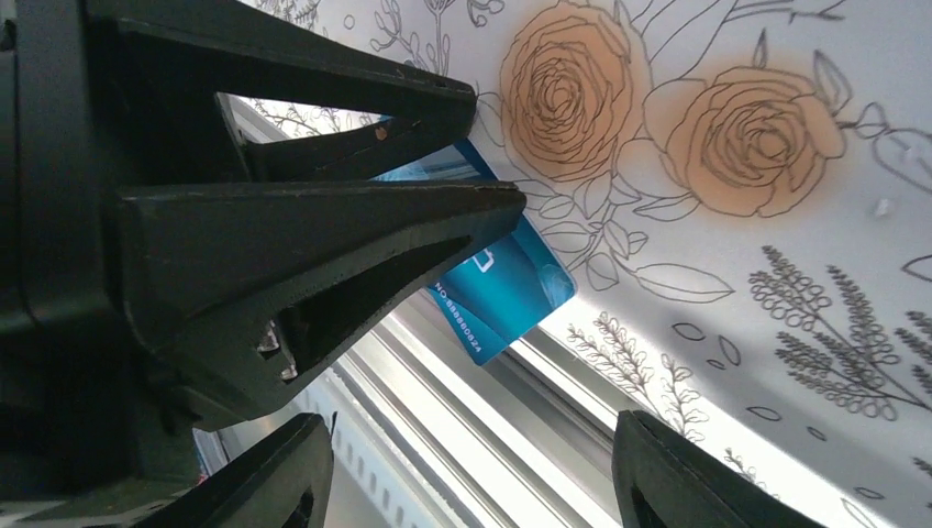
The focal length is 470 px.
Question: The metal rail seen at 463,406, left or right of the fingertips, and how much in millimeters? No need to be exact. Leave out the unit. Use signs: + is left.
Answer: 5

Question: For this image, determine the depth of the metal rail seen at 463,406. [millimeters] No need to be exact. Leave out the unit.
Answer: 169

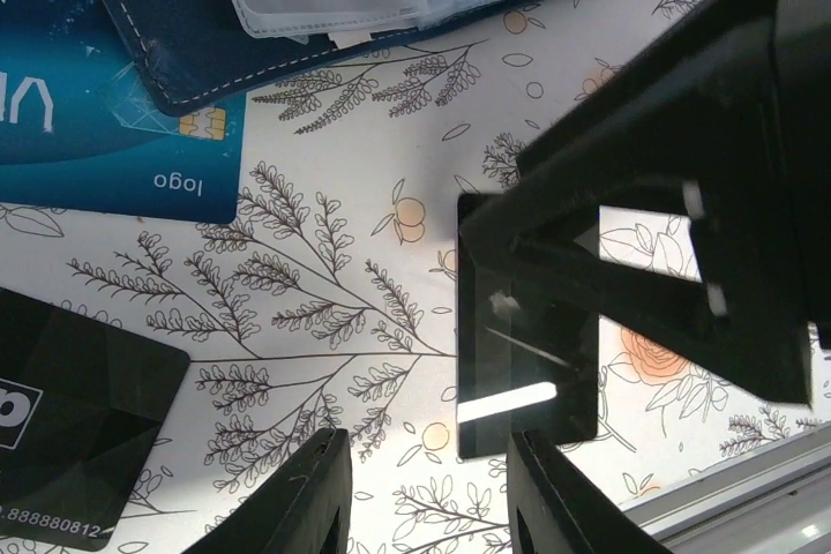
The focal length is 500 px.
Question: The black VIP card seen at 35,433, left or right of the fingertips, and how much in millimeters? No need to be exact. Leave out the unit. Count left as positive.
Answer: 96

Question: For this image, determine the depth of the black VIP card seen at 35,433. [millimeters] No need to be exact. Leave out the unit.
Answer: 119

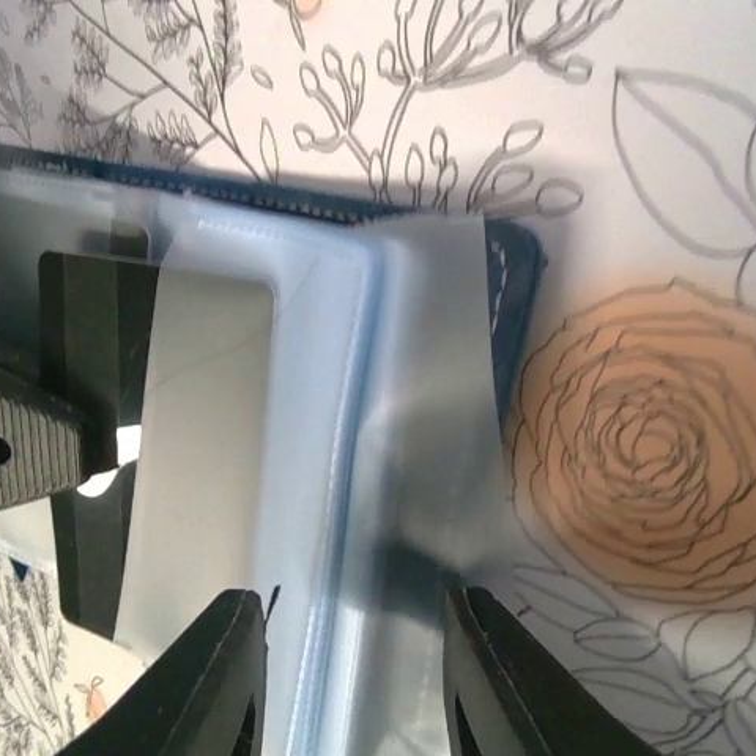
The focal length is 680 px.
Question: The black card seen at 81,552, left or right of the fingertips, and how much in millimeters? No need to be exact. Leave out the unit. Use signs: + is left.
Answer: 63

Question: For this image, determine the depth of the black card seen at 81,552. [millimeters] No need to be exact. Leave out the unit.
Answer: 150

